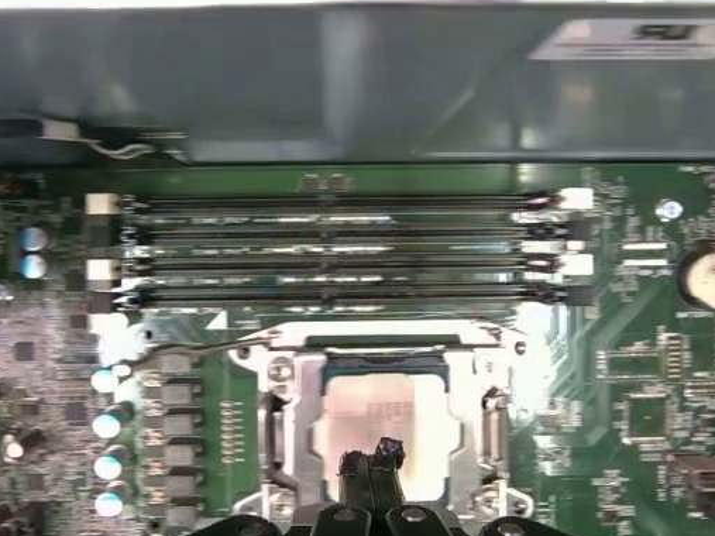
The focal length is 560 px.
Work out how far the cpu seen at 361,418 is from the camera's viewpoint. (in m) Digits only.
0.187
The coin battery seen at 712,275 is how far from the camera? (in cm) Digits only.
19.4
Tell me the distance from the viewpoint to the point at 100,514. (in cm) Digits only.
19.1
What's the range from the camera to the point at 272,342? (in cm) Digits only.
19.0
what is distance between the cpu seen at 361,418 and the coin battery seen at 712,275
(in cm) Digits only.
12.9
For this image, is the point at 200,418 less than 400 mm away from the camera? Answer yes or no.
Yes
